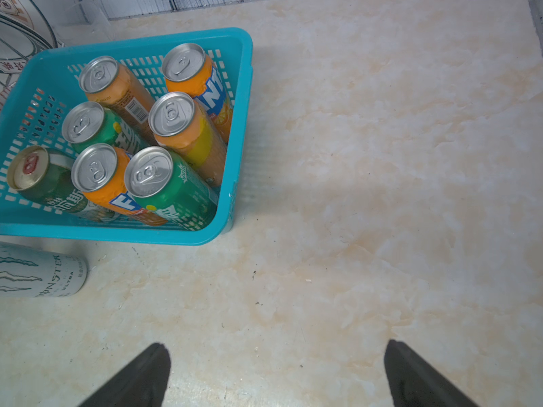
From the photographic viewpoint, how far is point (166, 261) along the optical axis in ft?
1.069

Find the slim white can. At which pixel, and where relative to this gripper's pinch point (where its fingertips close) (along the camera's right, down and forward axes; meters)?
[19,270], offset (-0.294, 0.017, 0.175)

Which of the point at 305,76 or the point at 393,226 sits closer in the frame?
the point at 393,226

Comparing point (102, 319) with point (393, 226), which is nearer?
point (393, 226)

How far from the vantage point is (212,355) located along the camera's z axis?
10.88 inches

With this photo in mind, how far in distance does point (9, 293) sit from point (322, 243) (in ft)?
1.223

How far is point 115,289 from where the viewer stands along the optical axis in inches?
12.94

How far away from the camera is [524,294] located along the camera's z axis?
0.233m

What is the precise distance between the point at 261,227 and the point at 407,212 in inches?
7.43

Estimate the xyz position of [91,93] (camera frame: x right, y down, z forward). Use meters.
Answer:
(-0.220, -0.125, 0.292)

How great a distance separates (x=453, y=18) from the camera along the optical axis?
0.357 meters

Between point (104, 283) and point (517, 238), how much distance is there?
537 millimetres

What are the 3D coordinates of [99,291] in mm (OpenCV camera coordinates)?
(-250, 121, 333)

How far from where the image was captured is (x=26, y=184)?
0.868 feet

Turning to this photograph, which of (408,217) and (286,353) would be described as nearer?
(286,353)

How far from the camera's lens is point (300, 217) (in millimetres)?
307

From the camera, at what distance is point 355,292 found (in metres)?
0.266

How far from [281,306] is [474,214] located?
0.841 ft
